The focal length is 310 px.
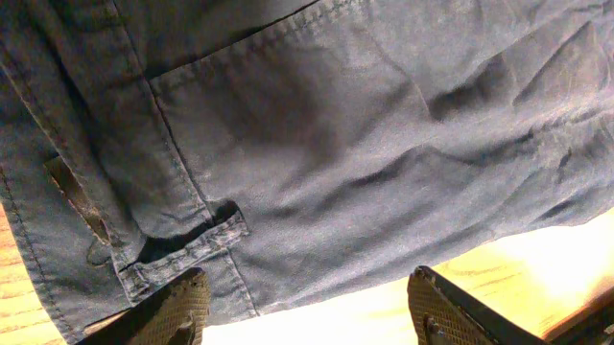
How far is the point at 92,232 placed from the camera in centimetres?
12.6

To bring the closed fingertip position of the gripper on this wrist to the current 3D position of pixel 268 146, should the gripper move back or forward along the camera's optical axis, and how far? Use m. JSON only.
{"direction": "forward", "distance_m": 0.050}

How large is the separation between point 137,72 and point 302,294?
138 millimetres

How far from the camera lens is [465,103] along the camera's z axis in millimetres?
178

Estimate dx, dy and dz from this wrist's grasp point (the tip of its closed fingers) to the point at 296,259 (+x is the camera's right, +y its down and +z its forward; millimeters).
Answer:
(-6, 13, 73)

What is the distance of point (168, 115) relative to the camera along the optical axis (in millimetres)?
128

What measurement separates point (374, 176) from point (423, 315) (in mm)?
98

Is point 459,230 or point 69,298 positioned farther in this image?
point 459,230

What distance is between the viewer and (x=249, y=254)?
0.158 metres

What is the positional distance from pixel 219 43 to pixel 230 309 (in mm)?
128

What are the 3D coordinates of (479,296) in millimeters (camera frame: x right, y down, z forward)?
(146, 106, 265)

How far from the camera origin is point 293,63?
0.142m

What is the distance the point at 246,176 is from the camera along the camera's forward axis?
14.6cm

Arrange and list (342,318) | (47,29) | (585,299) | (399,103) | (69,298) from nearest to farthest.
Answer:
(47,29), (69,298), (399,103), (342,318), (585,299)

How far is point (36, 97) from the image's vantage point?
107 millimetres

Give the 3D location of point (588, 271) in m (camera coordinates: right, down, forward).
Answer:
(0.316, 0.112, 0.349)

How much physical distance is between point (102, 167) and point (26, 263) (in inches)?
1.84

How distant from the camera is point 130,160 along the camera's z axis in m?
0.127

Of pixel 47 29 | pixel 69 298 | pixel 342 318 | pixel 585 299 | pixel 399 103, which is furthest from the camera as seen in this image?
pixel 585 299

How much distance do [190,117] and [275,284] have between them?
96mm

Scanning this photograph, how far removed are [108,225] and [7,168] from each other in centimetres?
3.9

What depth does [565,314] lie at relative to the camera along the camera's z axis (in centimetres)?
35.0

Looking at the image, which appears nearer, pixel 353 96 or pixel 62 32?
pixel 62 32

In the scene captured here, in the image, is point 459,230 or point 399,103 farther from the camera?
point 459,230

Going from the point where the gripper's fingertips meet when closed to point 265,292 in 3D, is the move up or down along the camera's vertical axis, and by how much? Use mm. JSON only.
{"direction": "down", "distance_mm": 30}

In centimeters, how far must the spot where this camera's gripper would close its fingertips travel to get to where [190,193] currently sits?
7.2

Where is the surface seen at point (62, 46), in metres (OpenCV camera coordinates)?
(-0.087, -0.045, 0.109)
